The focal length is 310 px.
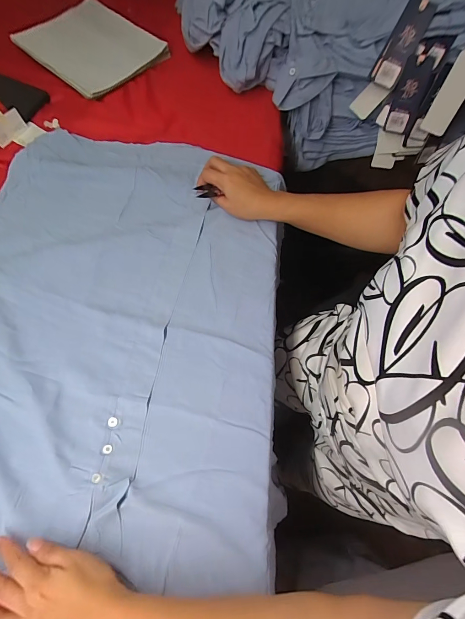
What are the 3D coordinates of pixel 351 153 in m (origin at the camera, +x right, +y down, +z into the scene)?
(0.263, -0.342, 0.697)

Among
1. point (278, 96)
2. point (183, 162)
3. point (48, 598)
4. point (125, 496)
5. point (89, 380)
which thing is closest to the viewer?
point (48, 598)

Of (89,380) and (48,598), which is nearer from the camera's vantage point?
(48,598)

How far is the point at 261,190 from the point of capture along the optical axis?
484 mm

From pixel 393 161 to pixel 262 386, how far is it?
0.583 metres

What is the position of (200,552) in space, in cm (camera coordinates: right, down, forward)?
(-3.6, 27.1, 33.8)

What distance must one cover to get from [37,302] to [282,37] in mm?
603

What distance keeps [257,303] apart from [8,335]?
1.154 feet

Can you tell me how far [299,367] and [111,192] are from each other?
436mm

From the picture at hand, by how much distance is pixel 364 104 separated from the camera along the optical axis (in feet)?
2.058

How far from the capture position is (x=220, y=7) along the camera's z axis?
1.841ft

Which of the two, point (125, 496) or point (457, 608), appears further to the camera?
point (125, 496)

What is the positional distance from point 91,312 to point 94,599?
1.066 ft

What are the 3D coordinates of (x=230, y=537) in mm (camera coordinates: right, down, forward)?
(-2, 259, 342)

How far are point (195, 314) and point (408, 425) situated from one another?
0.307 m

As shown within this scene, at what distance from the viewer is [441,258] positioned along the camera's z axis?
0.245 m

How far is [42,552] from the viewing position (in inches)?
12.67

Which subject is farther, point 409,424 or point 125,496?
point 125,496

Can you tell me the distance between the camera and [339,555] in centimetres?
77.5

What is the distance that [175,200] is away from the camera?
527 mm

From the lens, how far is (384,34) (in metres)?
0.552

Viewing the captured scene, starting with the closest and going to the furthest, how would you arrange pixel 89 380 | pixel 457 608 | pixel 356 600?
pixel 457 608 < pixel 356 600 < pixel 89 380

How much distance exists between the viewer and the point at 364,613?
23.2 cm
